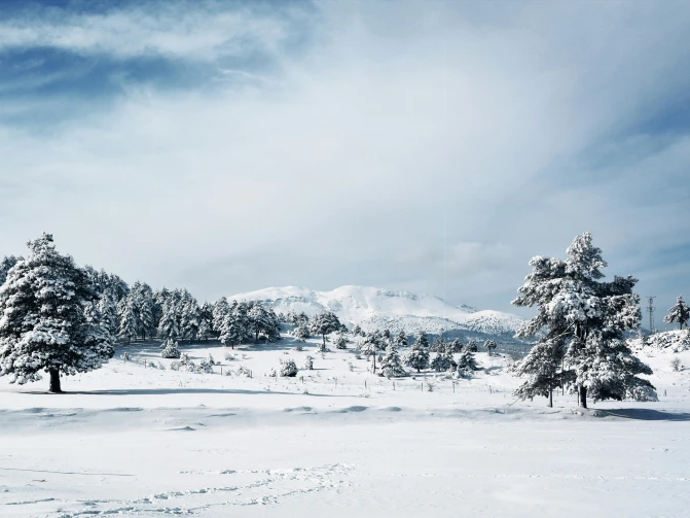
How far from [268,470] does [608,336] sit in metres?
25.4

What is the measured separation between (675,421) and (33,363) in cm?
3939

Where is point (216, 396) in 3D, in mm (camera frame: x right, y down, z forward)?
(-8602, 9197, 33401)

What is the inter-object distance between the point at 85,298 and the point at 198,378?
17.4 metres

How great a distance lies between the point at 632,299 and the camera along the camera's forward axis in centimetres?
3209

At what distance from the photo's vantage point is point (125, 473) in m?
14.8

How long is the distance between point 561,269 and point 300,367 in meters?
52.3

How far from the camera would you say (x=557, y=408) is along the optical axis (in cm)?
3432

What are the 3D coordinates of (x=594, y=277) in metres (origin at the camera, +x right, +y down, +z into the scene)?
(16.56, 1.23, 34.37)

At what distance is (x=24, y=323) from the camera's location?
31.7 metres

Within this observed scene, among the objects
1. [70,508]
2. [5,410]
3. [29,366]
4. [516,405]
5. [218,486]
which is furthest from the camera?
[516,405]

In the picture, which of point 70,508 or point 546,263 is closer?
point 70,508

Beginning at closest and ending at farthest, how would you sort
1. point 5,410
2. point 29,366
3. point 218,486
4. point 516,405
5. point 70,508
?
point 70,508 < point 218,486 < point 5,410 < point 29,366 < point 516,405

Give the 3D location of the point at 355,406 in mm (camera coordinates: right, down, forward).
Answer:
(622, 9292, 32013)

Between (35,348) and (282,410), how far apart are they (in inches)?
642

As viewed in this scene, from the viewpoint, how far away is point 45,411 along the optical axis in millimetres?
25401

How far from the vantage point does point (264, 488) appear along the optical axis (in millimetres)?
13433

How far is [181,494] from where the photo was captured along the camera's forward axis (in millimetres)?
11816

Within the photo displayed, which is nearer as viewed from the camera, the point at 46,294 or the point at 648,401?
the point at 46,294

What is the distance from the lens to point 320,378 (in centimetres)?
6648

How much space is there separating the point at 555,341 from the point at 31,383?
40060mm

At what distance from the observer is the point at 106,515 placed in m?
8.69

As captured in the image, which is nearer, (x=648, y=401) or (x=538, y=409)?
(x=538, y=409)
